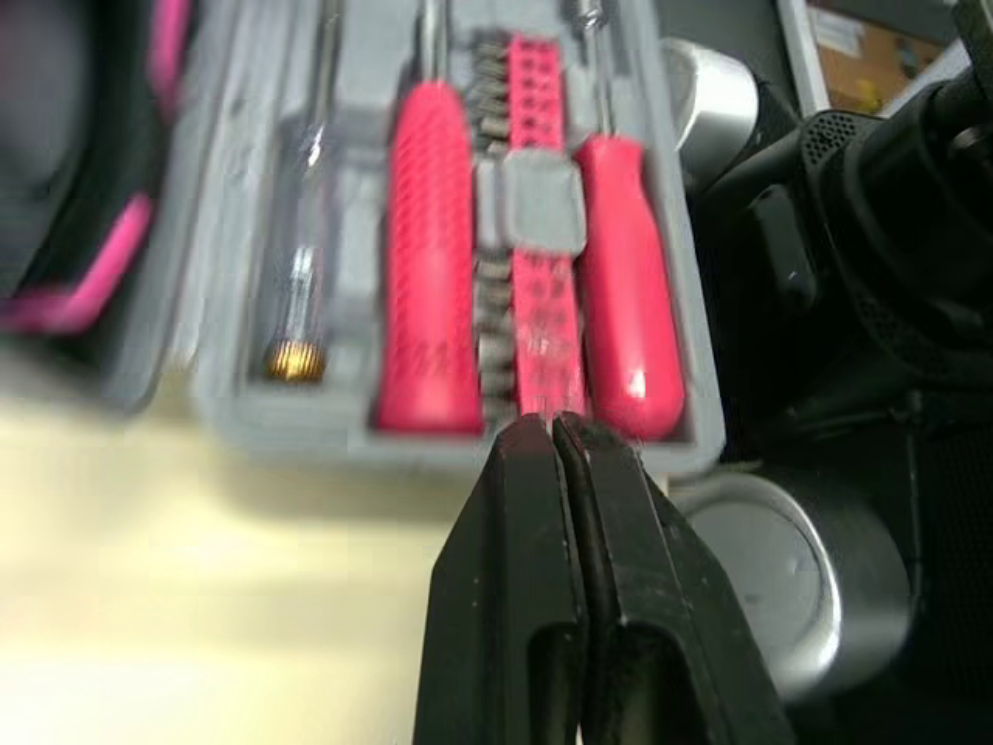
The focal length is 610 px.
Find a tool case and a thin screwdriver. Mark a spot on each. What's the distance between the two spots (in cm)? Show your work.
Tool case: pixel (194, 311), depth ≈ 12.7 cm
Thin screwdriver: pixel (429, 396), depth ≈ 13.2 cm
Difference in the image plane ≈ 5.2 cm
Depth difference = 13.2 − 12.7 = 0.5 cm
Distance = √(difference in the image plane² + depth difference²) = √(5.2² + 0.5²) = 5.2 cm
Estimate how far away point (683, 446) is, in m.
0.146
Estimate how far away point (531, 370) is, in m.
0.144
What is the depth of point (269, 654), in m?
0.121
